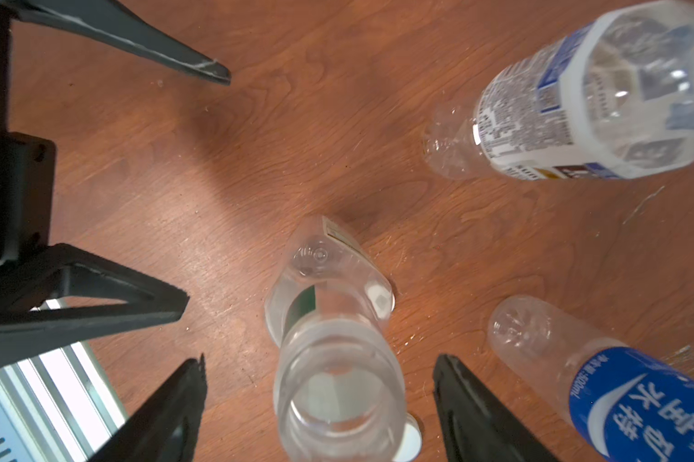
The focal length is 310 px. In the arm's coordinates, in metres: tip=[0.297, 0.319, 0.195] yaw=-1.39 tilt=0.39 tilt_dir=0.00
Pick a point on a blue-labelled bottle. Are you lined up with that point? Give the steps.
Blue-labelled bottle: at (639, 407)
Where the gripper would land: (309, 243)
Gap right in the image ≈ 0.175 m
Gap up in the image ≈ -0.056 m
Image right, in the arm's axes = (cos(yaw), sin(yaw)) = (cos(-1.39), sin(-1.39)) = (0.180, -0.984)
Image up, in the arm's axes = (-sin(yaw), cos(yaw)) = (0.984, 0.180)
Move = gap right × image right + gap up × image up = 0.175 × (0.180, -0.984) + (-0.056) × (0.984, 0.180) = (-0.024, -0.182) m
Target = tip + move = (0.297, 0.319) + (-0.024, -0.182) = (0.273, 0.137) m
Distance to move = √((-0.024)² + (-0.182)²) = 0.184 m
Lined up (within 0.02 m)? 0.184 ≥ 0.02, so no
